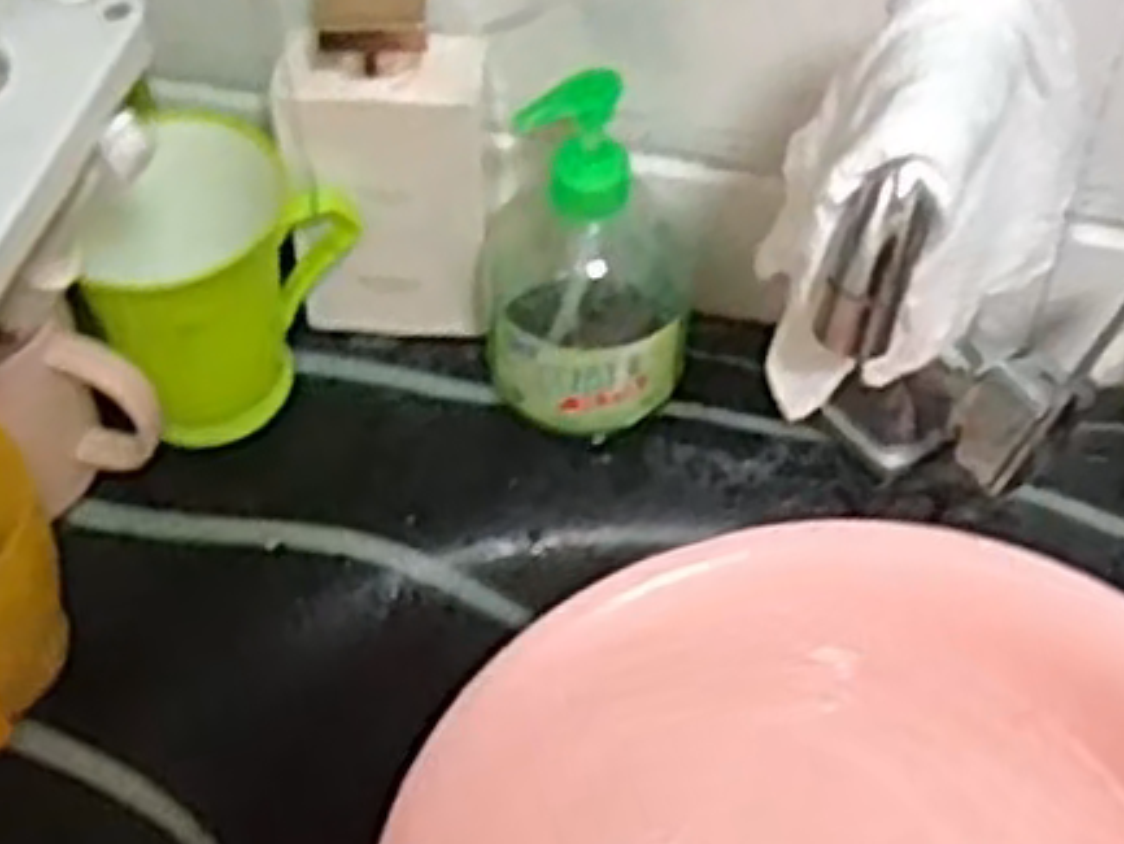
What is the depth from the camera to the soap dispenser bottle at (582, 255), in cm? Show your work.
Edge pixels: (585, 72), (585, 441)
Physical size parallel to the image plane ≈ 15.0 cm
Size in pixels = 441 − 72 = 369 px
Focal length ≈ 1650 px
Distance = focal length × physical size ÷ size in pixels = 1650 × 15.0 ÷ 369 = 67.1 cm
